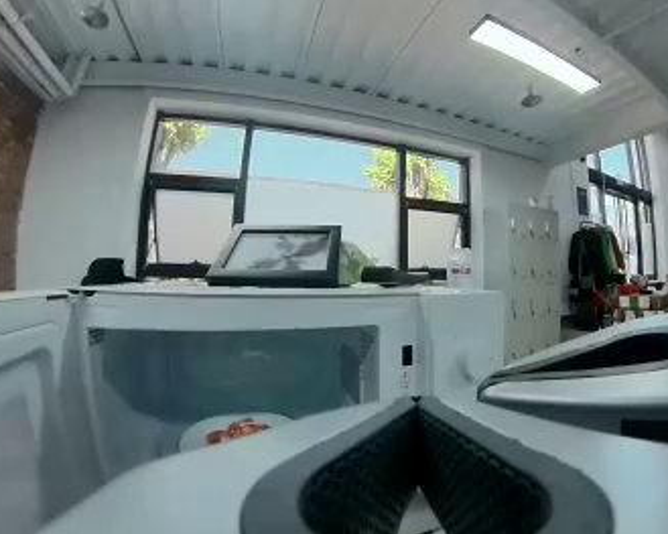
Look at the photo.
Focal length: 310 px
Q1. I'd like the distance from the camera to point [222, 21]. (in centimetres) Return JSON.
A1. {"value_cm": 191.4}

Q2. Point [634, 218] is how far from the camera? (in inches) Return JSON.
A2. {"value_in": 127.6}

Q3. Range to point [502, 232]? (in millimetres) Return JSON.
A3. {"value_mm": 2835}

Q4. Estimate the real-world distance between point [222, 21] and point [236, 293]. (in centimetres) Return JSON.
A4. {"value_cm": 254.3}

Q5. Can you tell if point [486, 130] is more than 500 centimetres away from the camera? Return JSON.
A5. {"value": false}

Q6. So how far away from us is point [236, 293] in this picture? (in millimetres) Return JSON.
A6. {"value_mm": 287}

